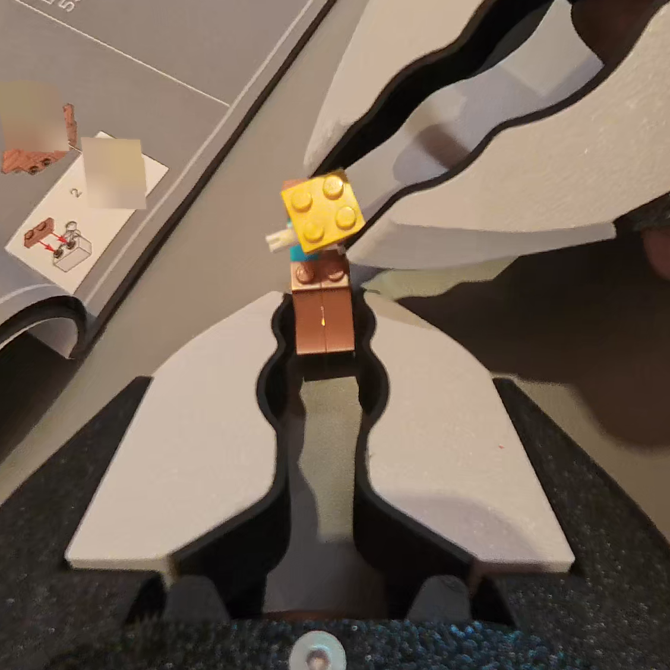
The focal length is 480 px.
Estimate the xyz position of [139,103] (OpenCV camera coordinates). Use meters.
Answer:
(-0.071, -0.084, 0.173)

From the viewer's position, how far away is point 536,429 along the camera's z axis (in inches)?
3.28

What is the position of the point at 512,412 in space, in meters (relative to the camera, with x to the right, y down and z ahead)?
(0.032, 0.014, 0.086)

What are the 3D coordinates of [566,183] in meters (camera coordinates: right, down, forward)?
(0.041, -0.027, 0.085)

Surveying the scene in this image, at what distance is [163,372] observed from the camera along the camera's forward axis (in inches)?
3.71

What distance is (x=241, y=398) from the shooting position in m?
0.09

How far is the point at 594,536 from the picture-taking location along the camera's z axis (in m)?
0.07

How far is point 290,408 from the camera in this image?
14.6cm

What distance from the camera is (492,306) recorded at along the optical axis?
0.485 feet

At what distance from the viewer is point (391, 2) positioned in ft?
0.30

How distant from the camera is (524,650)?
0.05 m

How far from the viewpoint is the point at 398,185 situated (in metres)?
0.16
